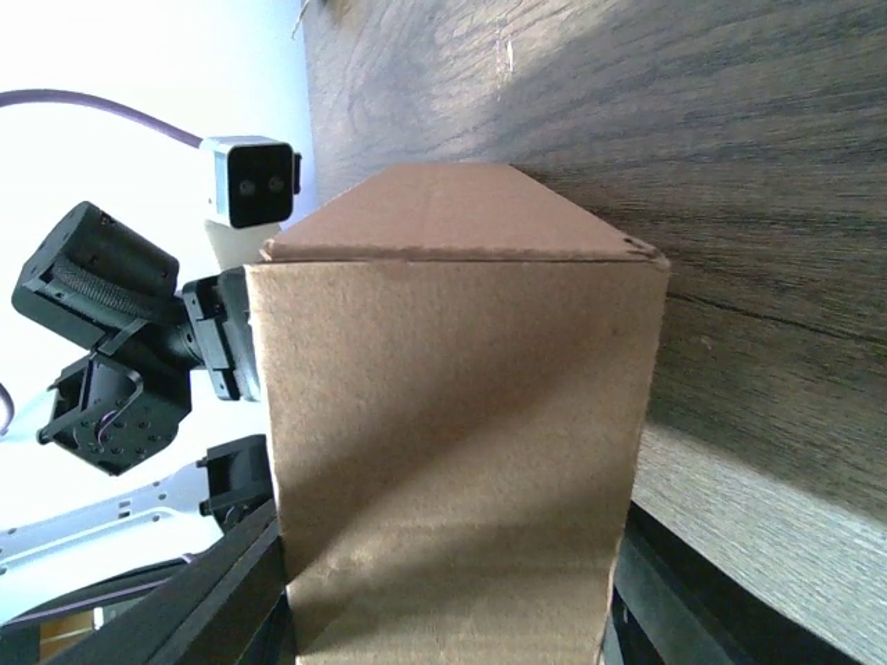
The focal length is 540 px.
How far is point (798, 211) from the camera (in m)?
0.117
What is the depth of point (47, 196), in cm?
62.6
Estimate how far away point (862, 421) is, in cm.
11.0
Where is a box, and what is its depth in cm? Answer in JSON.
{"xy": [458, 326], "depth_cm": 6.1}
